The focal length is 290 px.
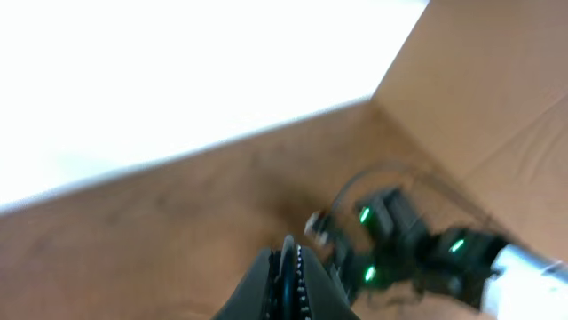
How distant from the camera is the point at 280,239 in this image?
2.040 ft

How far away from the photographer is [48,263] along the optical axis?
1.586ft

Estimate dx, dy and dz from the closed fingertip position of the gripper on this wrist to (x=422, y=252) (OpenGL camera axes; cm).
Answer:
(16.7, -7.7, -25.2)

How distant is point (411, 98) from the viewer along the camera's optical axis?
3.076ft

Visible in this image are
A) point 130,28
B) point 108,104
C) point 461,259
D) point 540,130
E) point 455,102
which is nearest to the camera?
point 461,259

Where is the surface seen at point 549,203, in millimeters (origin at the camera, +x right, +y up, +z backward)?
(666, -108, -721)

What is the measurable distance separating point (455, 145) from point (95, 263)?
0.951m

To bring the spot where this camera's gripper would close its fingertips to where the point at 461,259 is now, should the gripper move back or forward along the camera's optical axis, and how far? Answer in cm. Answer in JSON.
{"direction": "forward", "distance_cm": 20.9}

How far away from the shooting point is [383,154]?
0.884 metres

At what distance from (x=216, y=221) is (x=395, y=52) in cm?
75.3

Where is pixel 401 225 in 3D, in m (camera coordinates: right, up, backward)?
(0.141, -0.079, -0.351)

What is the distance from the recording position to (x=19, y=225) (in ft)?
1.669

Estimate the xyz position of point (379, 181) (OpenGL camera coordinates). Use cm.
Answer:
(26.1, -6.0, -80.7)

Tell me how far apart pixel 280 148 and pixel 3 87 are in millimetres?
550

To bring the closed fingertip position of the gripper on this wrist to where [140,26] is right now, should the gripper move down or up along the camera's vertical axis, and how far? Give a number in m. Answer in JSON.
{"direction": "up", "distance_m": 0.229}

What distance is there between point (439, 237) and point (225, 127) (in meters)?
0.519

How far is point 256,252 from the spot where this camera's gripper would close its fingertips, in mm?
522

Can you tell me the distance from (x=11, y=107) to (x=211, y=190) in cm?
36.2

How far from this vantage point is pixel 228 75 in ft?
1.927

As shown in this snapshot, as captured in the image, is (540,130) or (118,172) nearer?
(118,172)

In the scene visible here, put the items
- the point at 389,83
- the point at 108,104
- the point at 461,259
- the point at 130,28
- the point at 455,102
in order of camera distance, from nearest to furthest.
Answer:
1. the point at 461,259
2. the point at 130,28
3. the point at 108,104
4. the point at 455,102
5. the point at 389,83

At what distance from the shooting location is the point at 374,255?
1.280 ft

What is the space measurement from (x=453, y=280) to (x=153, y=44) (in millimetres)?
515

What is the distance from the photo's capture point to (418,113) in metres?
0.935

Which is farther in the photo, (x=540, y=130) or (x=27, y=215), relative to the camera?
(x=540, y=130)

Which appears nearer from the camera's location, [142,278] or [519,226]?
[142,278]

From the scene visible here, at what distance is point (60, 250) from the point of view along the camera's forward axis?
1.642 ft
